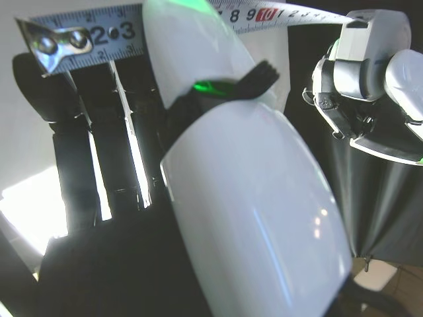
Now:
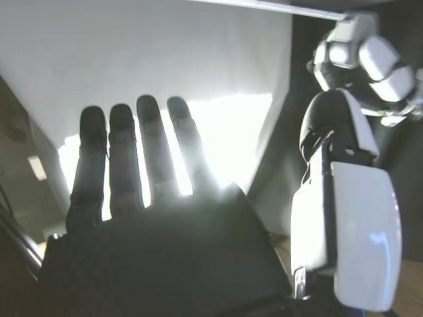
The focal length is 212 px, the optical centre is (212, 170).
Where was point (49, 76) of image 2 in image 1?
out of view
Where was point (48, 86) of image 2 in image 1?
out of view
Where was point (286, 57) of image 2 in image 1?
[286, 42]
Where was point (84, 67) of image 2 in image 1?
[14, 92]
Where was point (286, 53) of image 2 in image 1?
[285, 36]
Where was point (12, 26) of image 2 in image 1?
out of view
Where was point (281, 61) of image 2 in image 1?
[279, 47]
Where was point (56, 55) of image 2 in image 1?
out of view
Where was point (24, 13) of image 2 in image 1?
out of view
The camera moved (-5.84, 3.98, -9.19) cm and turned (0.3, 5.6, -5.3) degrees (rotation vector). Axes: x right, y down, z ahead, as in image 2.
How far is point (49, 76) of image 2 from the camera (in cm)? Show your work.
Match in image 1: out of view, so can't triangulate
Estimated depth ≈ 28.5 cm
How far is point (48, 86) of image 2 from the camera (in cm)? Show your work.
Match in image 1: out of view, so can't triangulate
Estimated depth ≈ 28.9 cm
